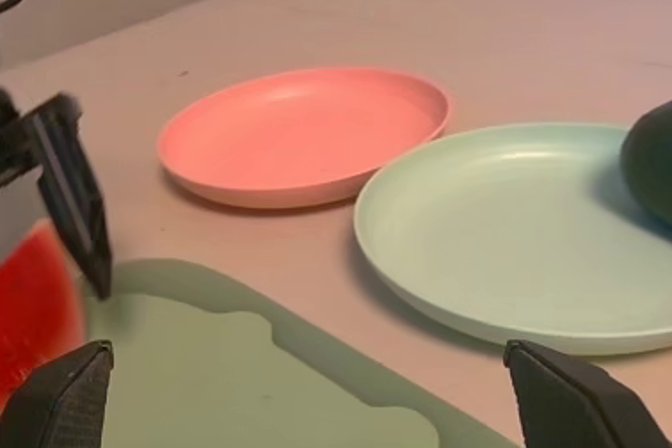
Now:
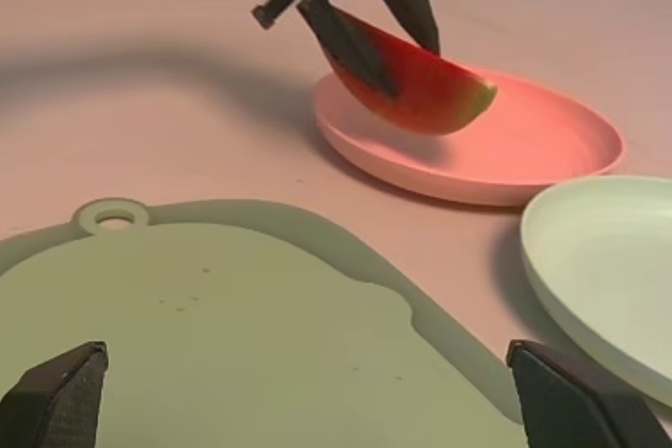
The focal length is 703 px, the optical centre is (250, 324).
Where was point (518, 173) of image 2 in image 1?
[361, 159]
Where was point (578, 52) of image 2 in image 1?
[411, 18]
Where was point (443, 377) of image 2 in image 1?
[309, 383]
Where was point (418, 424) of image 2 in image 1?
[289, 435]
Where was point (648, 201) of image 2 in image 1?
[481, 151]
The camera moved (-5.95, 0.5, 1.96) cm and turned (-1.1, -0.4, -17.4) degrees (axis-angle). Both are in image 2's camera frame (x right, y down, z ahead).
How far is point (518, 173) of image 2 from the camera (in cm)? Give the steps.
In image 1: (361, 159)
Lens distortion: small
Corrected for the turn = (361, 159) rotated by (1.1, 0.4, 17.4) degrees = (413, 186)
Shift in x = 413 − 518 = -105 px
Pixels from centre = 413 − 250 = 163 px
Depth = (focal length × move right − pixels from centre × move ahead) ÷ shift = (703 × (-5.95) − 163 × 1.96) ÷ (-105) = (-4182.85 − 319.48) ÷ (-105) = -4502.33 ÷ (-105) = 42.9 cm
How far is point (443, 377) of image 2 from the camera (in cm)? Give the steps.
In image 1: (309, 383)
Lens distortion: small
Corrected for the turn = (309, 383) rotated by (1.1, 0.4, 17.4) degrees = (295, 385)
Shift in x = 295 − 443 = -148 px
Pixels from centre = 295 − 250 = 45 px
Depth = (focal length × move right − pixels from centre × move ahead) ÷ shift = (703 × (-5.95) − 45 × 1.96) ÷ (-148) = (-4182.85 − 88.2) ÷ (-148) = -4271.05 ÷ (-148) = 28.9 cm
